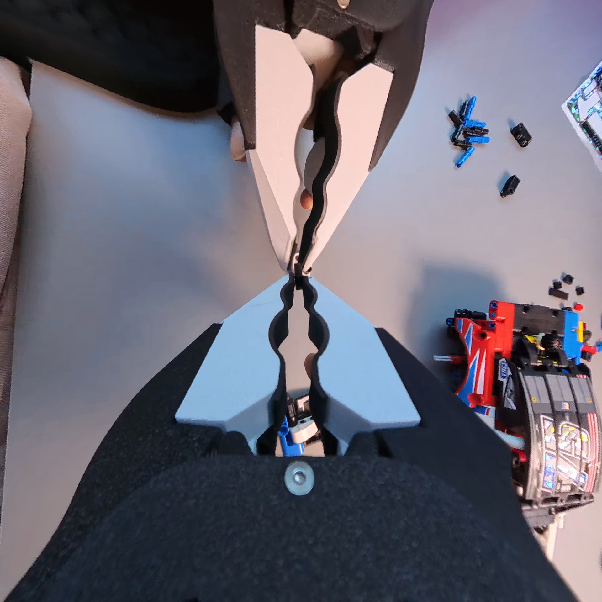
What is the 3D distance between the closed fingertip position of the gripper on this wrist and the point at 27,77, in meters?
0.223

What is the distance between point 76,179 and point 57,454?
0.178 metres

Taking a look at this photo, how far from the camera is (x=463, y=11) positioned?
243 mm

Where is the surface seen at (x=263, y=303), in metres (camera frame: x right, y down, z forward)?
(-0.016, 0.001, 0.108)

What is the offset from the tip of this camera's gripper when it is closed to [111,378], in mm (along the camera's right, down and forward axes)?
(-127, 67, 16)

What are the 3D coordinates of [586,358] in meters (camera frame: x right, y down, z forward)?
(0.311, 0.063, 0.275)

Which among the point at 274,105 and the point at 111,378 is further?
the point at 111,378

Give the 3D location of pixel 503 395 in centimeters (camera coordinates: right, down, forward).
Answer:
(14.7, 6.9, 18.4)

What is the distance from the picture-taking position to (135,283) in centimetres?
17.3

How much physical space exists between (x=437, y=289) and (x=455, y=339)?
0.166ft

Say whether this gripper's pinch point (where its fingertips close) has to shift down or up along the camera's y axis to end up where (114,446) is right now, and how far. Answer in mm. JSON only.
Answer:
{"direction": "down", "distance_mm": 48}

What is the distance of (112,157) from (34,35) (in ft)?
0.227

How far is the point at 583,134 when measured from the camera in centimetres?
28.3

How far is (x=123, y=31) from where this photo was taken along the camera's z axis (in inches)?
6.10

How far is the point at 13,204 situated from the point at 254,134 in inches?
5.73

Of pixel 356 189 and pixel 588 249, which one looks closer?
pixel 356 189

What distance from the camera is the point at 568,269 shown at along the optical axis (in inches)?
10.86

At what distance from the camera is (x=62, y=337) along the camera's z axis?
16.2 centimetres

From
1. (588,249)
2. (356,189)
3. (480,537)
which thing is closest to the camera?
(480,537)

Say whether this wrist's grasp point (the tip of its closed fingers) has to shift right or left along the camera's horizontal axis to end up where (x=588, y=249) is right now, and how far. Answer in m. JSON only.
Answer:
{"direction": "right", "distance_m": 0.323}

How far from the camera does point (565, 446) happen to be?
17.6 centimetres

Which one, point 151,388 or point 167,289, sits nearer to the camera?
point 151,388

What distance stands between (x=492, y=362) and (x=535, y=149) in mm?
241

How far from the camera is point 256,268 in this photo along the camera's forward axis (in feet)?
0.636

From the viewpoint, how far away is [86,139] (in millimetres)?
167

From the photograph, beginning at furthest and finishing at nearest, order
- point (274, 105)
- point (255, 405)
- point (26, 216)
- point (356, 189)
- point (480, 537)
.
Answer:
point (26, 216), point (356, 189), point (274, 105), point (255, 405), point (480, 537)

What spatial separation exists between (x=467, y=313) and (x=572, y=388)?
3.43 inches
